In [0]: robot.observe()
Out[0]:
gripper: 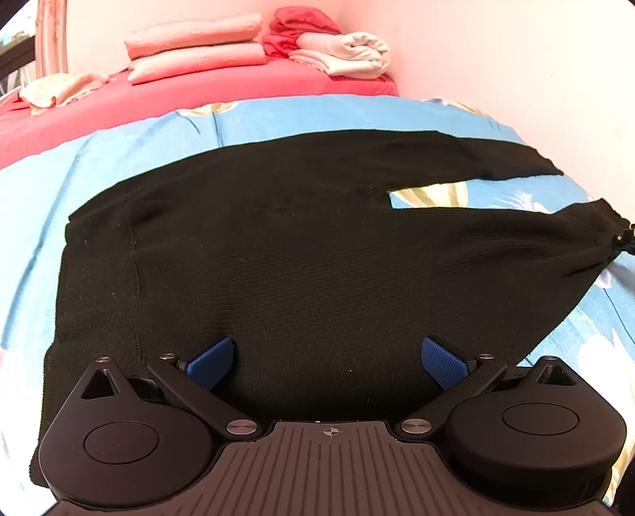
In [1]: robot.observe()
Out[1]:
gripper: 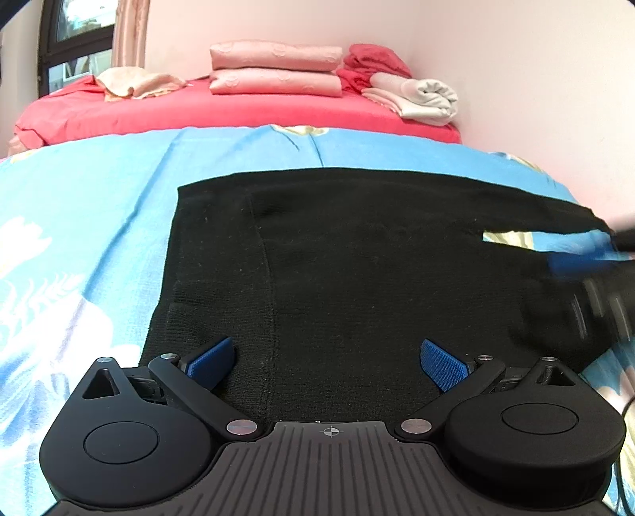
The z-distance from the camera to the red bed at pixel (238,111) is 0.79 m.
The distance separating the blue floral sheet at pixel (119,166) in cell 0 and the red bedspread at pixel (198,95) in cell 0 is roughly 0.59 m.
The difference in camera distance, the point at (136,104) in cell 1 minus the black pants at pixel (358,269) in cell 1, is 0.53 m.
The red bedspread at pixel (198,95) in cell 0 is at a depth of 0.71 m.
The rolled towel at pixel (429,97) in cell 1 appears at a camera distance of 0.90 m.
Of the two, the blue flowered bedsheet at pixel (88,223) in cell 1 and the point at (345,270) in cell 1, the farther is the blue flowered bedsheet at pixel (88,223) in cell 1.
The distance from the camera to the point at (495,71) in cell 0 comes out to 0.62 m.
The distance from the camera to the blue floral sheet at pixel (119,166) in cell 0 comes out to 0.28 m.
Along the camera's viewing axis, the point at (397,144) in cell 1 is 0.49 m out.
